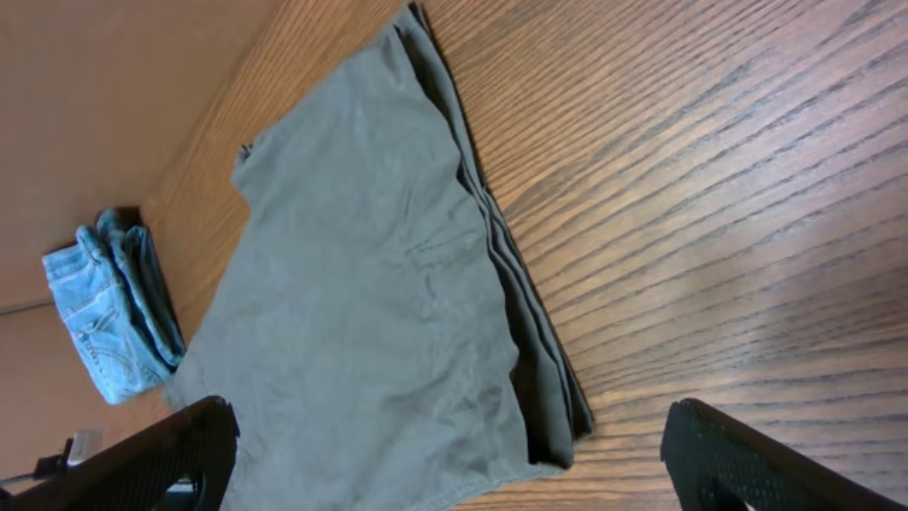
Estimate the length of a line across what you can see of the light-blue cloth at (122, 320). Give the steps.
Actual size ≈ 22.4 cm
Opposite edges: (85, 226), (150, 388)
Size in the image = √((150 − 85)² + (388 − 226)²) = 175 px
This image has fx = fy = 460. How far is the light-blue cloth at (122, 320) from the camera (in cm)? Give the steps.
Distance from the camera = focal length × actual size ÷ size in the image = 460 × 22.4 ÷ 175 = 58.9 cm
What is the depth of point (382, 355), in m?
0.35
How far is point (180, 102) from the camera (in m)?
0.46
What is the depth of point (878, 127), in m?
0.17
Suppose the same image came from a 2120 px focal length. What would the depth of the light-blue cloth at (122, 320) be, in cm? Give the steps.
Distance from the camera = focal length × actual size ÷ size in the image = 2120 × 22.4 ÷ 175 = 271.4 cm
